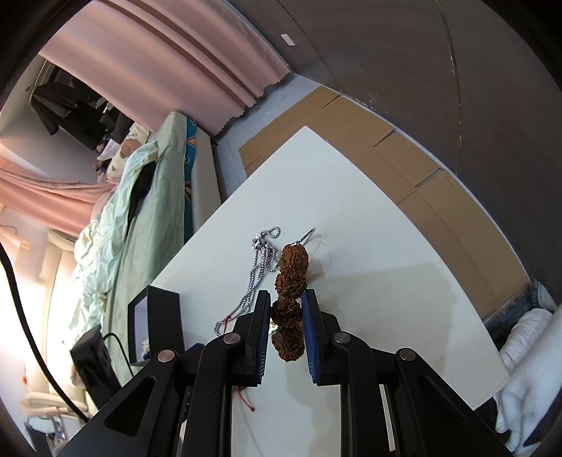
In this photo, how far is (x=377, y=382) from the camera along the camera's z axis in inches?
2.02

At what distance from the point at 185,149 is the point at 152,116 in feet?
2.171

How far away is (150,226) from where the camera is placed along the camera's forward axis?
0.547 metres

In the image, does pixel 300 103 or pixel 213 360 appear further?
pixel 300 103

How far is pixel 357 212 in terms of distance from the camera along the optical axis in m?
0.187

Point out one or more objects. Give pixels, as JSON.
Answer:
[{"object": "brown knobbly-bead bracelet", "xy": [292, 267]}, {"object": "silver chain necklace", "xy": [260, 267]}]

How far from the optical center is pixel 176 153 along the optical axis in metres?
0.866

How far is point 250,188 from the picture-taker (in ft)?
0.971

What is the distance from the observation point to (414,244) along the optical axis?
0.481 feet

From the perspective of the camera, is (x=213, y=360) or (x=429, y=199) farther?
(x=429, y=199)

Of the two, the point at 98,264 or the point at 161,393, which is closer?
the point at 161,393

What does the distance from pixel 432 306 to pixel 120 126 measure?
210.5 centimetres

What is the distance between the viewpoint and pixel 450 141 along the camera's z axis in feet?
1.356

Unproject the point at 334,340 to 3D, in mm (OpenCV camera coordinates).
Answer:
(18, 36, 72)

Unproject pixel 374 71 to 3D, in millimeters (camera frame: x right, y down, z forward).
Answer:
(294, -552, 493)

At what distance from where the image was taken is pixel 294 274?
0.133m

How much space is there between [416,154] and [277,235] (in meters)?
0.653

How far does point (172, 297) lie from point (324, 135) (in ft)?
2.906
